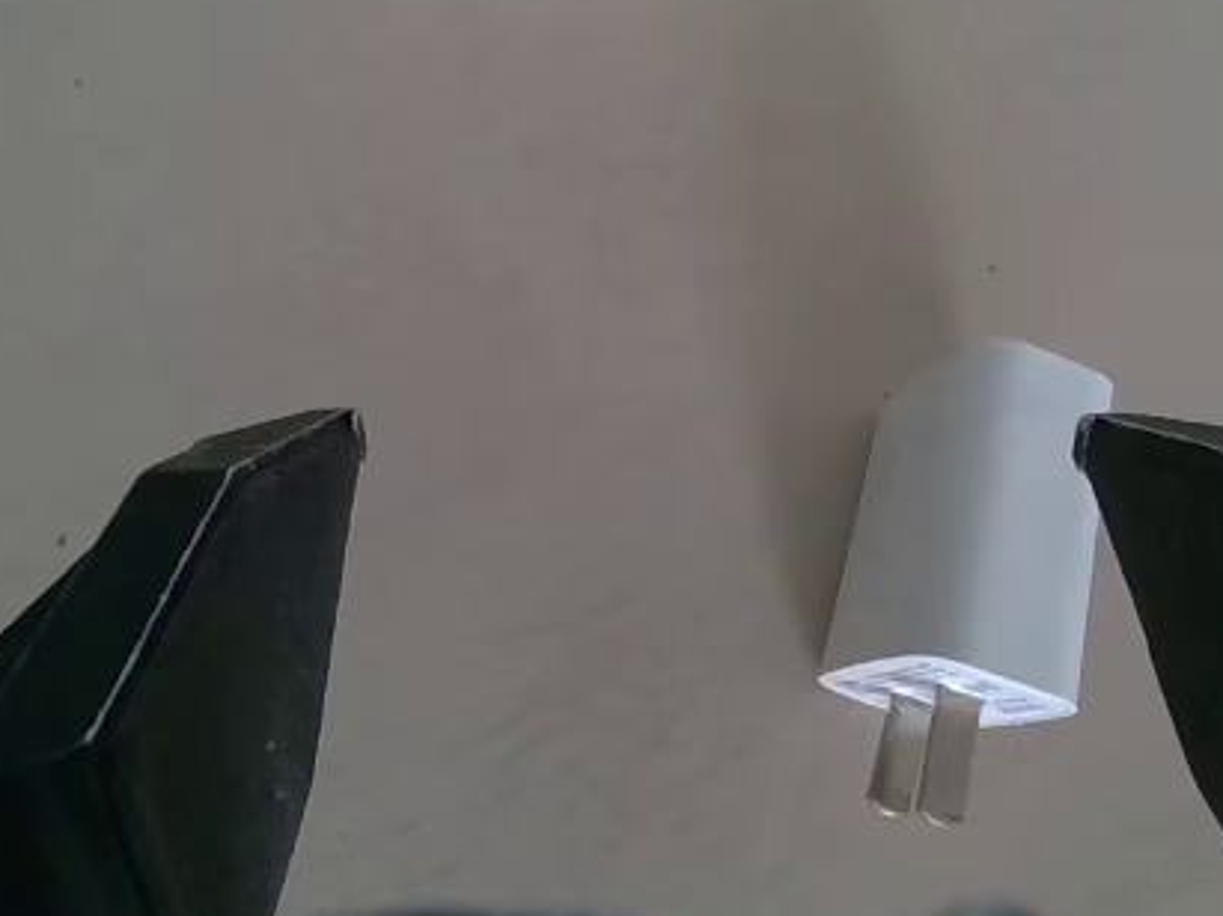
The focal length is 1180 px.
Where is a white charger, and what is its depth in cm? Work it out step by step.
Pixel: (983, 545)
Opposite edges: (930, 818), (998, 341)
Size in the image = sqrt((998 - 930)**2 + (818 - 341)**2) = 482 px
Real size ~ 7.4 cm
Depth = focal length * real size / size in the image = 1180 * 7.4 / 482 = 18.1 cm
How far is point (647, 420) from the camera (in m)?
0.188
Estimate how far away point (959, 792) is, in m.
0.174
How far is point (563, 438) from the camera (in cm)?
18.4
